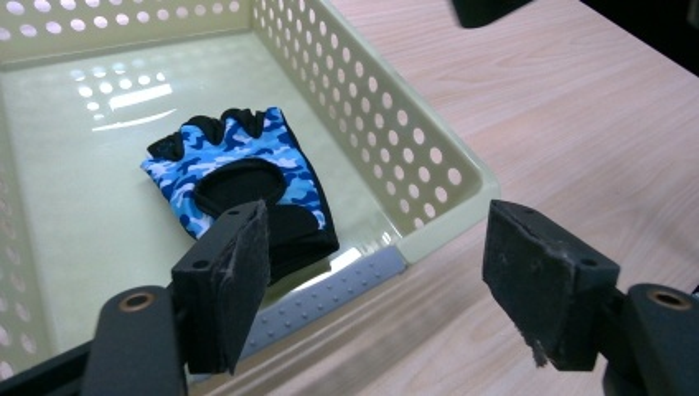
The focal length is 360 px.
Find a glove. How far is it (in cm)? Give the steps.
Position in the image: (229, 162)
Edge pixels: (185, 228), (308, 160)
Size in pixels = √((308 − 185)² + (228 − 160)²) = 141 px
Physical size ≈ 8.4 cm
Depth = focal length × physical size ÷ size in pixels = 360 × 8.4 ÷ 141 = 21.4 cm
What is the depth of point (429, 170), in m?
0.199
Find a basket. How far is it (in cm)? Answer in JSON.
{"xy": [117, 66], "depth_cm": 27.5}
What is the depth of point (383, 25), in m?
0.390
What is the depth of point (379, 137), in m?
0.226
